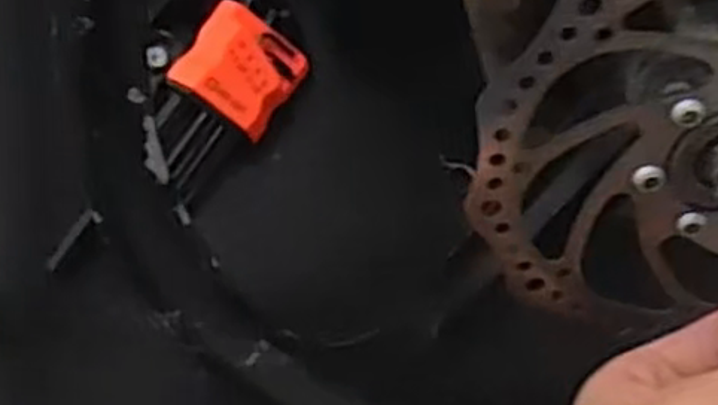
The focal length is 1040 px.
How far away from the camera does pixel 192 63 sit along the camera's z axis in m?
0.504

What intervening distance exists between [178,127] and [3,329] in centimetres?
13.3

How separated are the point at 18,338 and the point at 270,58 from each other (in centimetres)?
18.6

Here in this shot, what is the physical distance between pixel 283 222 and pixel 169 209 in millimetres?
114

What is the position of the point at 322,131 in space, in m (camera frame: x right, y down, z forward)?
(-0.019, -0.036, 0.522)

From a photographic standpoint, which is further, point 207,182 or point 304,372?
point 207,182

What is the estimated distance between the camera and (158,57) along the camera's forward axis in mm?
523

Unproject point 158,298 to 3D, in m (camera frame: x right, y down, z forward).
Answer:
(-0.079, 0.038, 0.402)

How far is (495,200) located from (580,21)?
64 millimetres

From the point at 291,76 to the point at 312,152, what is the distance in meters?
0.039

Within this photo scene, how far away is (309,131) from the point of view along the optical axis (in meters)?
0.523

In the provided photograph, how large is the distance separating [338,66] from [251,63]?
54 millimetres

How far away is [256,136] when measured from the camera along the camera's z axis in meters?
0.513

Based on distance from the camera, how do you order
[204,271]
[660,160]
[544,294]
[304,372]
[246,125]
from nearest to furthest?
[660,160], [544,294], [204,271], [304,372], [246,125]

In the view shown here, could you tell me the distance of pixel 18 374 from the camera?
19.70 inches

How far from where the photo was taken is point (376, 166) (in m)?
0.514

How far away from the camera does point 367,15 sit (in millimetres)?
539

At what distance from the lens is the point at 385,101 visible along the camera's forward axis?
525 mm

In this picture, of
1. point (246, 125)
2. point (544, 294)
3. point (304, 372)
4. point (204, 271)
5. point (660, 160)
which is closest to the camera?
point (660, 160)

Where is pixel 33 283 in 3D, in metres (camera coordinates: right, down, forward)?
(-0.159, 0.040, 0.496)

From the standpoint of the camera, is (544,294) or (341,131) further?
(341,131)

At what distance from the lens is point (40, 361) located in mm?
504
